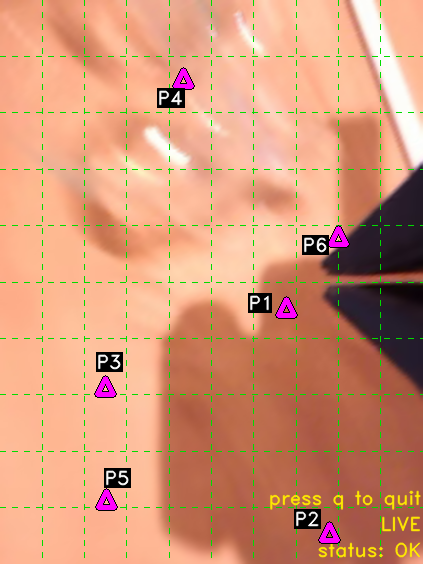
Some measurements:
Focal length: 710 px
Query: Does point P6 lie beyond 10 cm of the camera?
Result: yes
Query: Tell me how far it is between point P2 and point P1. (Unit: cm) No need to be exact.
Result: 8 cm
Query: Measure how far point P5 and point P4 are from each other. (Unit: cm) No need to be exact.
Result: 18 cm
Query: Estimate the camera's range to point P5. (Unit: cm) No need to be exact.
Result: 29 cm
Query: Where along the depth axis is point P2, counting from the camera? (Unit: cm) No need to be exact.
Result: 26 cm
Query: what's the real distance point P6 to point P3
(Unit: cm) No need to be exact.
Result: 11 cm
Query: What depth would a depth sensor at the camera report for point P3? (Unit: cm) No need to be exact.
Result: 30 cm
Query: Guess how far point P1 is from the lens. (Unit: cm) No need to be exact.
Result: 28 cm
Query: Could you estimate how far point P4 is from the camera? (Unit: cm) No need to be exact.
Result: 30 cm
